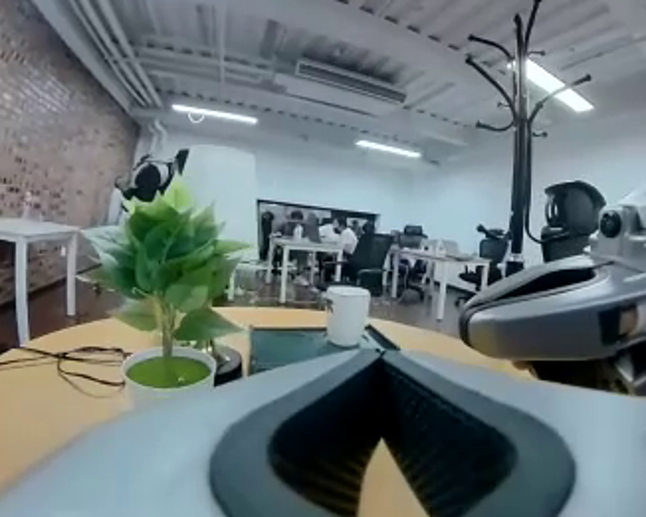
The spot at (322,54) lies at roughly 3.05 m from the camera.
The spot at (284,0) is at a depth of 1.97 m.
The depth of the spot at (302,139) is 5.09 m.
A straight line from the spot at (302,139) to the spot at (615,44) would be 4.78 m long.
